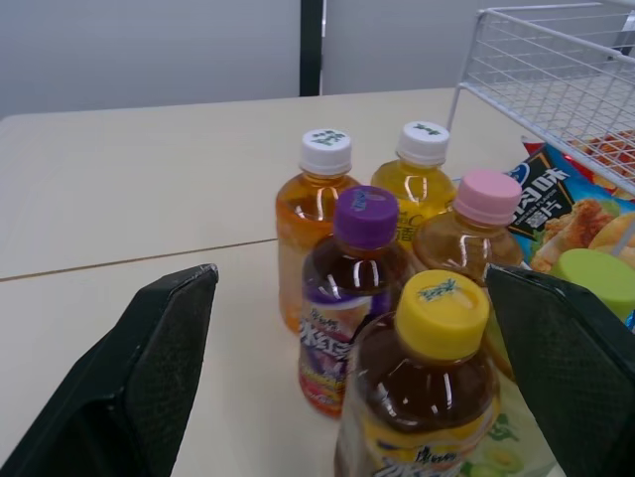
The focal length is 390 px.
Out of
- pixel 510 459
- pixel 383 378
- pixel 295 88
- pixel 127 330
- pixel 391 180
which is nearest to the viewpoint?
pixel 127 330

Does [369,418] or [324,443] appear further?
[324,443]

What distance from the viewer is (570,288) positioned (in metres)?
0.075

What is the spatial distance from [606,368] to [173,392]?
73 mm

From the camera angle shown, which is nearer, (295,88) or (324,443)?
(324,443)

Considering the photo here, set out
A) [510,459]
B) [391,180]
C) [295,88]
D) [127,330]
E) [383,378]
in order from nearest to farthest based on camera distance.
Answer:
[127,330]
[383,378]
[510,459]
[391,180]
[295,88]

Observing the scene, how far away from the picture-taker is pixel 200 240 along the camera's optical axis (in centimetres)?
38.5

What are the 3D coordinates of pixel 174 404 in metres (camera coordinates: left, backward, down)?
(0.027, -0.071, 0.030)

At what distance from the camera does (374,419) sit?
14.3 cm

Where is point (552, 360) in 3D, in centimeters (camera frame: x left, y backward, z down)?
(-4.4, -7.4, 2.3)

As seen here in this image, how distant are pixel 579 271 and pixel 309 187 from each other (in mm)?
144

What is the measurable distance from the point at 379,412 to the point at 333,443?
0.119 metres

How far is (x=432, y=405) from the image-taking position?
0.135 m

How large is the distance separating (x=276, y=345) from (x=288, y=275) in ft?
0.211

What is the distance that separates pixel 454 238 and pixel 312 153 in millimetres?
90

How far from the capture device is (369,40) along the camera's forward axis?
0.816 m

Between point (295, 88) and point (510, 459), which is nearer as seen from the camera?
point (510, 459)

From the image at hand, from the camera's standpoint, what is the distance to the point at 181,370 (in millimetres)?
75

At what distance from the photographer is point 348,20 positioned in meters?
0.782

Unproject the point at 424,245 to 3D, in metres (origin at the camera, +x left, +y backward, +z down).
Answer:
(-0.057, -0.214, 0.004)

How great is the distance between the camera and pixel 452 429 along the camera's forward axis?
13.6 centimetres

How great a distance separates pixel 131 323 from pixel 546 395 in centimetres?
7.9

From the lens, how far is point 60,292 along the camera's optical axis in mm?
327
